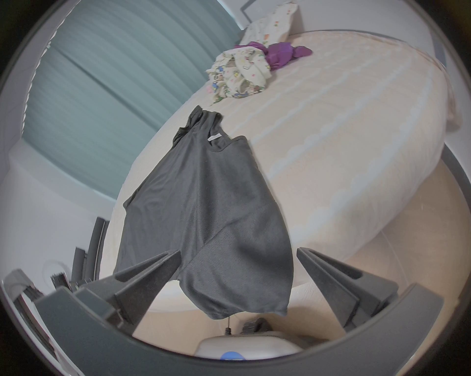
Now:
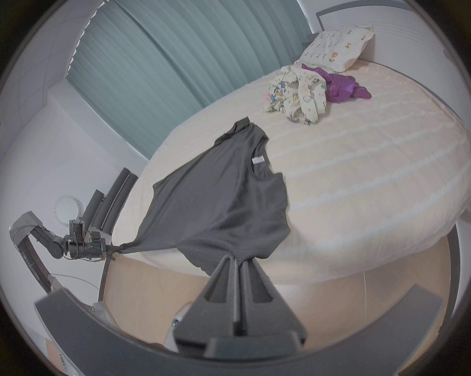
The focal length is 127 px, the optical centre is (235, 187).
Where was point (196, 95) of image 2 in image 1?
[147, 121]
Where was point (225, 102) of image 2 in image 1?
[175, 116]
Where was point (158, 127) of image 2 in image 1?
[119, 165]
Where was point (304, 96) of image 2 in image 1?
[243, 65]
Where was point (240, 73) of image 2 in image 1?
[184, 87]
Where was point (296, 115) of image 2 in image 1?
[243, 89]
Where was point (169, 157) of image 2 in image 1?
[132, 187]
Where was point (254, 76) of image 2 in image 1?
[199, 86]
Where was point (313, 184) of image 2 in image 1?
[288, 134]
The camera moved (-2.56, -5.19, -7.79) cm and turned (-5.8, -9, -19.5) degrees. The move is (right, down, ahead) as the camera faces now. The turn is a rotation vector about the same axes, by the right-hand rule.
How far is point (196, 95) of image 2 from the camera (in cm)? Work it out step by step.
In image 1: (147, 121)
Lens distortion: too large to triangulate
Estimated depth ≈ 140.2 cm
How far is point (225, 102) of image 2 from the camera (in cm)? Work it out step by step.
In image 1: (175, 116)
Lens distortion: too large to triangulate
Estimated depth ≈ 92.4 cm
